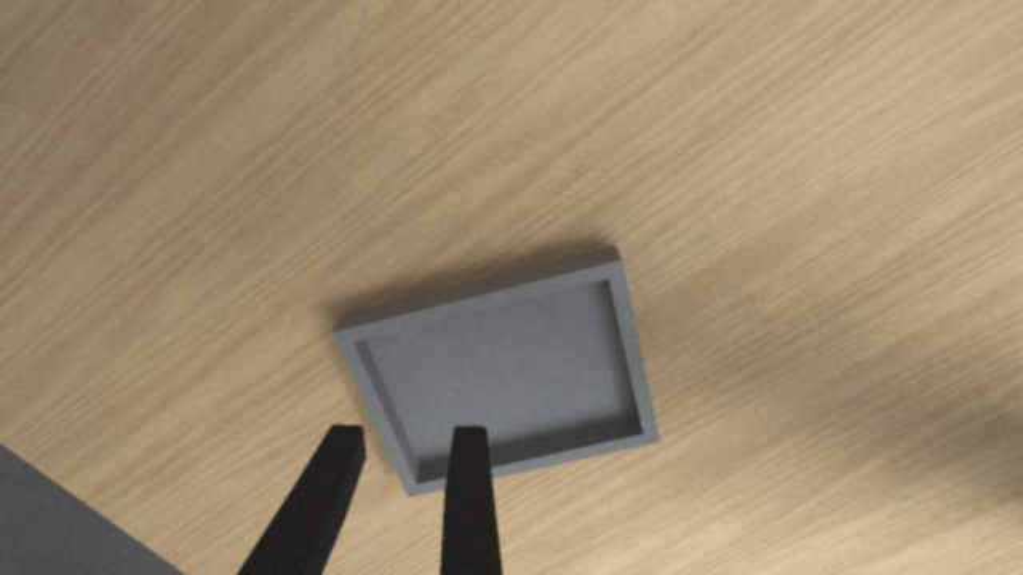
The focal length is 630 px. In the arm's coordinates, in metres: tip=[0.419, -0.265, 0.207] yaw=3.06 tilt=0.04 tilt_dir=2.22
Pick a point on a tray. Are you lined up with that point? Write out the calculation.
Tray: at (505, 369)
Going straight down, the gripper lands at: (456, 204)
Offset right in the picture ≈ 0.022 m
Offset up in the picture ≈ -0.084 m
Picture right, in the arm's axes = (cos(yaw), sin(yaw)) = (cos(3.06), sin(3.06)) = (-0.997, 0.082)
Picture up, in the arm's axes = (-sin(yaw), cos(yaw)) = (-0.082, -0.997)
Move = offset right · picture right + offset up · picture up = 0.022 · (-0.997, 0.082) + (-0.084) · (-0.082, -0.997) = (-0.015, 0.086) m
Goal = tip + move = (0.419, -0.265) + (-0.015, 0.086) = (0.404, -0.179) m
Distance to move = √((-0.015)² + 0.086²) = 0.087 m
Lined up (within 0.02 m)? 0.087 ≥ 0.02, so no
